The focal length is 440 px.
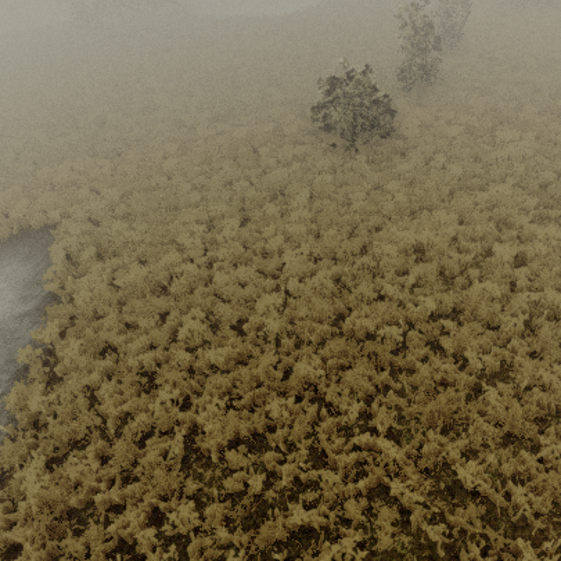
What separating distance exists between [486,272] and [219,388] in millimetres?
6758

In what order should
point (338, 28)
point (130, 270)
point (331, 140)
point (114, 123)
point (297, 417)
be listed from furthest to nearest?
1. point (338, 28)
2. point (114, 123)
3. point (331, 140)
4. point (130, 270)
5. point (297, 417)

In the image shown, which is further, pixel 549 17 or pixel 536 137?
pixel 549 17

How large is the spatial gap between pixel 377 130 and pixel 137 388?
39.0 feet

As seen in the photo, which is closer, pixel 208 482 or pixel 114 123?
pixel 208 482

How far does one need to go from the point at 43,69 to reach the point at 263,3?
30.4 meters

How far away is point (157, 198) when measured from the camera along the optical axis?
15.1 metres

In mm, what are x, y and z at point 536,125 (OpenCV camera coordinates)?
(9318, -5634, 14782)

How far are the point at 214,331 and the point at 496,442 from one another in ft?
20.8

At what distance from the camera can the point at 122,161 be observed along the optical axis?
1897cm

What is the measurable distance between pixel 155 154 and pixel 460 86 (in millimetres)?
14206

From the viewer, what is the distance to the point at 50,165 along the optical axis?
1920cm

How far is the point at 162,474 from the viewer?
769 cm

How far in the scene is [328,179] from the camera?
47.2 feet

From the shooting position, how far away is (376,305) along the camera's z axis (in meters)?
9.91

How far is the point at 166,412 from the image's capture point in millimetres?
8985

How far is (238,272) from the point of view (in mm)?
11543

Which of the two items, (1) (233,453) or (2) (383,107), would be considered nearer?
(1) (233,453)

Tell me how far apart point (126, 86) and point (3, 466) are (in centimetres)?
2458

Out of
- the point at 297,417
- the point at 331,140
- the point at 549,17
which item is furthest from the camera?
the point at 549,17

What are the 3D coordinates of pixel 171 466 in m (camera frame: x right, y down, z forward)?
(-1.86, 3.21, 8.36)

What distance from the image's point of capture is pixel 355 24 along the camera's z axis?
3339 cm

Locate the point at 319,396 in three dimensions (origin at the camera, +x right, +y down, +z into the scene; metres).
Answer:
(0.80, 2.23, 8.82)
